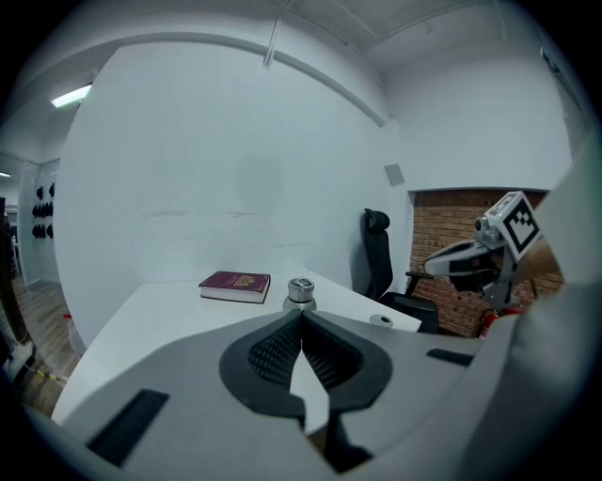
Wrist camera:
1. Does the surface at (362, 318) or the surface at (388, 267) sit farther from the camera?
The surface at (388, 267).
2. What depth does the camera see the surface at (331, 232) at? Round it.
90 centimetres.
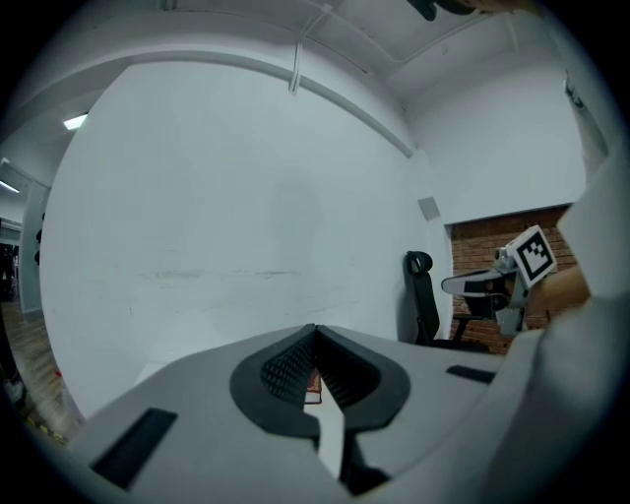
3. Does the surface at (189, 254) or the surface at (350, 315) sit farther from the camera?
The surface at (350, 315).
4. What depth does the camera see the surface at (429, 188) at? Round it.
120 centimetres.
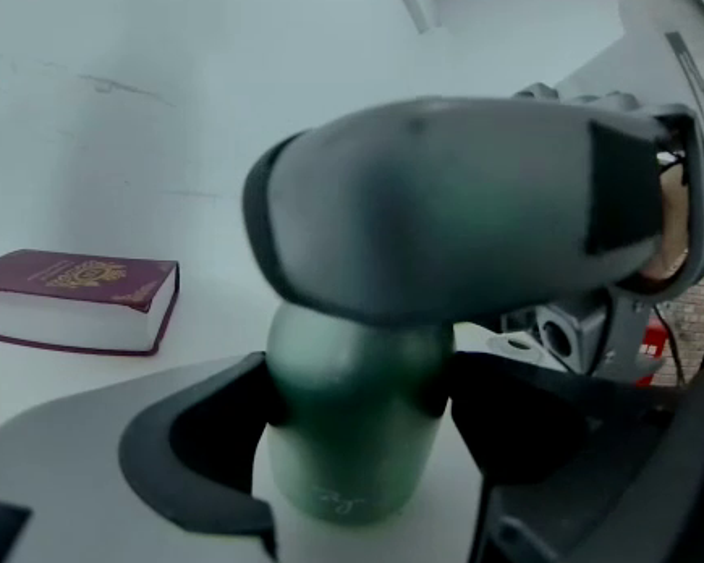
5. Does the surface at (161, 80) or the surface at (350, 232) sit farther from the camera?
The surface at (161, 80).
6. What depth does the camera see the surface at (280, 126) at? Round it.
49 centimetres.
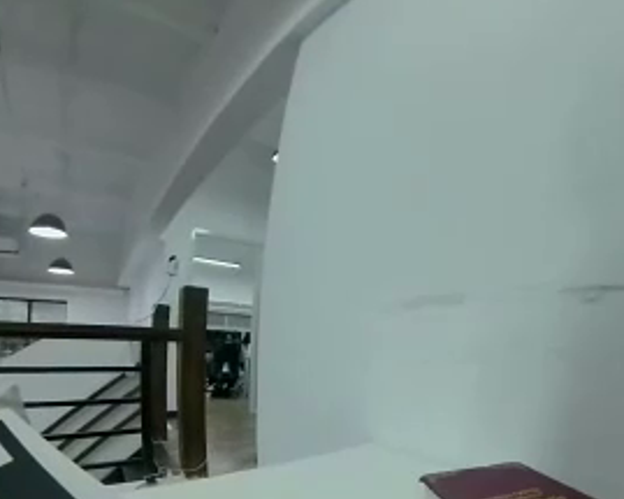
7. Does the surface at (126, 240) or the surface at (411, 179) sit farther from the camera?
The surface at (126, 240).
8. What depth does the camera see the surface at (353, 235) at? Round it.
82 centimetres.
